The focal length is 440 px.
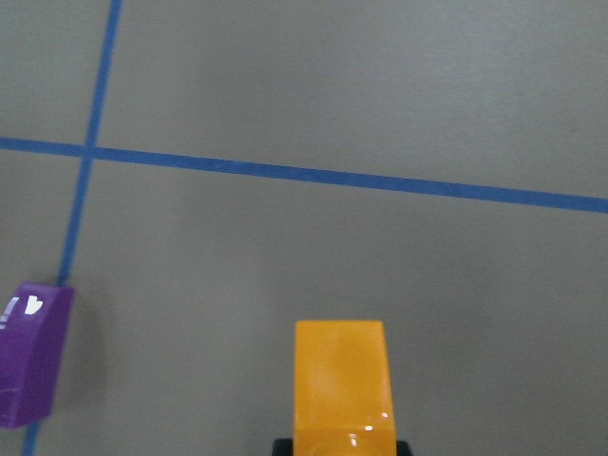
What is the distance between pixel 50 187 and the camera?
0.371 meters

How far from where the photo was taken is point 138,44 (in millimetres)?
381

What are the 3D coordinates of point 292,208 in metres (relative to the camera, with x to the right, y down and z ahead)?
(-0.010, -0.014, 0.340)

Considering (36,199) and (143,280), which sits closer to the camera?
(143,280)

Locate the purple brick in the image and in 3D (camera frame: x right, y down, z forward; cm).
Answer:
[33,366], at (-19.8, 10.2, 32.0)

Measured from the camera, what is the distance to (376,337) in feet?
0.511

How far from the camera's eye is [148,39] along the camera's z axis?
380mm

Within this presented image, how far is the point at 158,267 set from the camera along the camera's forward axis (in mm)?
347

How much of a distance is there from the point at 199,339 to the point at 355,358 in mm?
211

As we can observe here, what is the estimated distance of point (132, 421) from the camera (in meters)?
0.331

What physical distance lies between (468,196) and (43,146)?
354mm

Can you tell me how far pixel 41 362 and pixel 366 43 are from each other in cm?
35.0

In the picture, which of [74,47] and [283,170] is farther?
[74,47]

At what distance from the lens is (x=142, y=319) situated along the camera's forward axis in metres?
0.342

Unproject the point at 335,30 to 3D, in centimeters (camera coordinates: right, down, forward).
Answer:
(2.5, -15.9, 35.8)

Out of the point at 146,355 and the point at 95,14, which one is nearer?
the point at 146,355

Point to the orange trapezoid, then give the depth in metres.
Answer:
(342, 379), 0.147 metres

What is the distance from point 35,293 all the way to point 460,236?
12.61 inches

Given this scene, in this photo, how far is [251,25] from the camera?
0.369m
